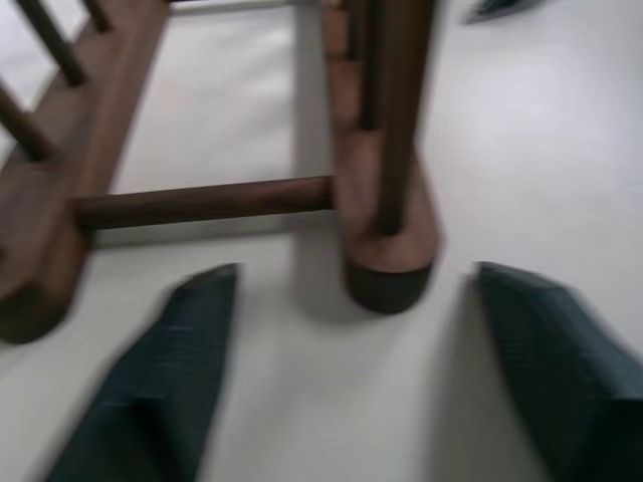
- From the camera, how far is the point at (185, 245)? Say it as you would aloud.
- One hundred thirteen millimetres
- From the camera, how far is the point at (475, 438)? Say it as you would aloud.
- Eighty-one millimetres
- From the camera, how far is the point at (348, 33)? Say it as you would aloud.
- One hundred thirty-six millimetres
- From the camera, how far is the point at (573, 298)? Say it as you would aloud.
- Seventy-four millimetres
- From the camera, how far is the point at (288, 373)? Say it as you would aloud.
- Ninety millimetres
- From the camera, how far is the point at (224, 330)? Say it as you would aloud.
- Ninety-two millimetres
